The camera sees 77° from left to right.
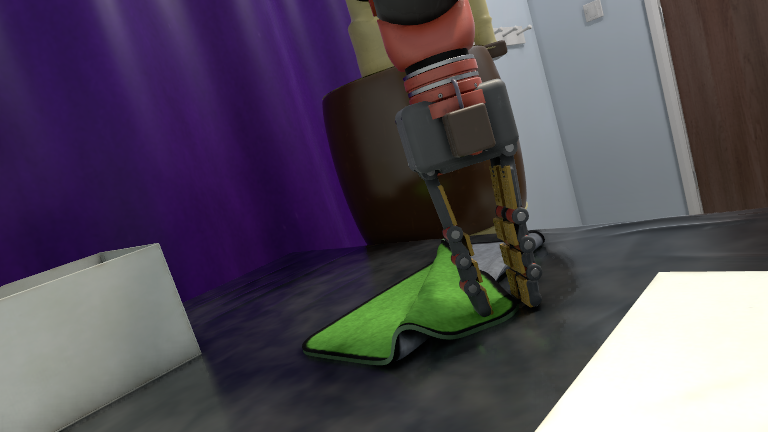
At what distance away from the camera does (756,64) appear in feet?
6.822

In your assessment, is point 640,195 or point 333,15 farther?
point 640,195

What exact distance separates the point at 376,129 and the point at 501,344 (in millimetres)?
514

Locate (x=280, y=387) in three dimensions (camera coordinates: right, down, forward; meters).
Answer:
(-0.092, 0.153, 0.428)

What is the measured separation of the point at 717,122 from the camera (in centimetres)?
223.6

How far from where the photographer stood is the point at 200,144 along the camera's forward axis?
1.207 m

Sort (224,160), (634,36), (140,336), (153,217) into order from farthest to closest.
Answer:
(634,36), (224,160), (153,217), (140,336)

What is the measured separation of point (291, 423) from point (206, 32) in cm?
115.9

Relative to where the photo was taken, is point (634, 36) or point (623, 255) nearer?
point (623, 255)

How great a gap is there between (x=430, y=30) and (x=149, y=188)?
2.927 ft

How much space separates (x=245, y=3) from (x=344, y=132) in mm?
675

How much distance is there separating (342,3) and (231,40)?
1.426 feet

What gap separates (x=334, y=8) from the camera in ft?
4.983

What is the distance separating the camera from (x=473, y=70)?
398 mm

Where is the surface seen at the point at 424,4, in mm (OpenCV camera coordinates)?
(32, -166, 378)

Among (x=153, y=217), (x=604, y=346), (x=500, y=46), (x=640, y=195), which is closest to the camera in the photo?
(x=604, y=346)

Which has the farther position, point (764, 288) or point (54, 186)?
point (54, 186)

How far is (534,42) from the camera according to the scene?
8.659ft

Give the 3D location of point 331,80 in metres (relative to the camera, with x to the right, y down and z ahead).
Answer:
(-0.168, -0.432, 1.532)

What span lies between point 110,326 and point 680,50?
2.568m

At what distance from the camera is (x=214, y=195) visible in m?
1.214

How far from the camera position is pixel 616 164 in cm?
258.8

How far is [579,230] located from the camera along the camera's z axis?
0.612 meters
